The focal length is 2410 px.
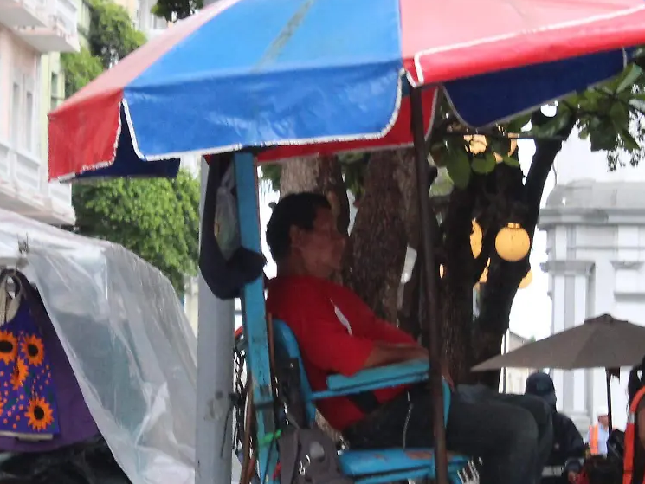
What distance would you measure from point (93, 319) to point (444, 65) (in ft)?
11.3

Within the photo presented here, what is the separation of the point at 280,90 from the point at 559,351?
15.5m

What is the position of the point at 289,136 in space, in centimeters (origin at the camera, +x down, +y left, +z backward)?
(-32, 10, -726)

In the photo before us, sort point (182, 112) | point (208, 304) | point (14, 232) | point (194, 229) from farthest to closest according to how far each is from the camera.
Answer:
point (194, 229) > point (14, 232) > point (208, 304) > point (182, 112)

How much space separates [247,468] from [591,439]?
109ft

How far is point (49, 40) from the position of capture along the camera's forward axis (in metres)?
53.3

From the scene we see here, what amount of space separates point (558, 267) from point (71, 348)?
3967 centimetres

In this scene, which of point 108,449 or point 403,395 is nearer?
point 403,395

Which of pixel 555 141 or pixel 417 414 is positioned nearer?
pixel 417 414

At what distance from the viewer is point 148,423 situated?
10.2 m

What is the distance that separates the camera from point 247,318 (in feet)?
26.1

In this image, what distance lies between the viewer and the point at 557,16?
24.1 ft

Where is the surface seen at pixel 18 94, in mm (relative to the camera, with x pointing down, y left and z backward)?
(-3251, 6702, -53091)

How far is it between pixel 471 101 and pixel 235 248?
173cm

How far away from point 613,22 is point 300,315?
1492mm

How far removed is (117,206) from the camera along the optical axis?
5681 centimetres

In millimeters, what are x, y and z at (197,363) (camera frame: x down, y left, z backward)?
(439, 452, -8728)

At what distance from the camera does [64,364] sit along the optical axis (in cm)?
1034

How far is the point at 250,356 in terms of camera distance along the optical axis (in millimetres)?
7977

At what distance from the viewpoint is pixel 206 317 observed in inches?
344

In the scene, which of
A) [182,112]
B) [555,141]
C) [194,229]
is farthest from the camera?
[194,229]

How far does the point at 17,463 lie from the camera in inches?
402

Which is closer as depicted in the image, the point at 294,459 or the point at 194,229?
the point at 294,459
